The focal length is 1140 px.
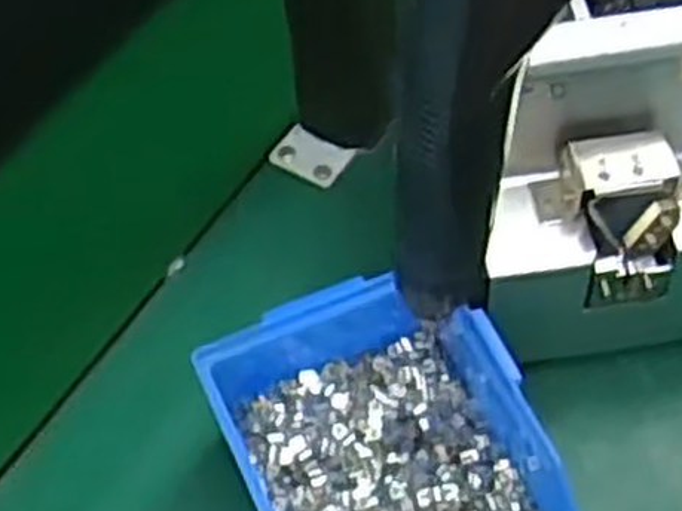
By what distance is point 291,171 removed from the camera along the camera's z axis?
0.64 meters

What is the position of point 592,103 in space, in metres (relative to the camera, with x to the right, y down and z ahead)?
(0.111, -0.067, 0.506)

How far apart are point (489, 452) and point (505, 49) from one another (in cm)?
26.1

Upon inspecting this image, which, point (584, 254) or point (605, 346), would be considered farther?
point (605, 346)

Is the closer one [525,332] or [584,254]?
[584,254]

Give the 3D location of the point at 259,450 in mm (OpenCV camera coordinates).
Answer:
(-37, 89, 517)

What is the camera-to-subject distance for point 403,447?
520 mm

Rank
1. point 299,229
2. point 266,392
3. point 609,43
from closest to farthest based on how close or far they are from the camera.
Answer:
point 609,43 < point 266,392 < point 299,229

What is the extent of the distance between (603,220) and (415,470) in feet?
0.46

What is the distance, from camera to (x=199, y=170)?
0.64 m

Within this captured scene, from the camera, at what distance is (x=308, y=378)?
1.754 feet

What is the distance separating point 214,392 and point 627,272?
18.9 centimetres

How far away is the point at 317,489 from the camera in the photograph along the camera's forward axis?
51.0 centimetres

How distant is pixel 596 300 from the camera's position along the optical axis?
1.682ft

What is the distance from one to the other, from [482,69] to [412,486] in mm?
260

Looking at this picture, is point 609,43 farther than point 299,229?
No

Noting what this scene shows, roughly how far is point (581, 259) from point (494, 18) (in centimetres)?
23.5

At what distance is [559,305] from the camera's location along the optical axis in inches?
21.35

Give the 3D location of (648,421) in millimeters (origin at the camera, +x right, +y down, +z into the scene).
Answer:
(147, 79, 543)

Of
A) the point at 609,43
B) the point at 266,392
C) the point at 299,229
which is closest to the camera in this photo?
the point at 609,43

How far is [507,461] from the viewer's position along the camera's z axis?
50.3 cm

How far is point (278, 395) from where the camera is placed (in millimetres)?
532

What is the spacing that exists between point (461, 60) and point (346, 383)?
26.9 centimetres
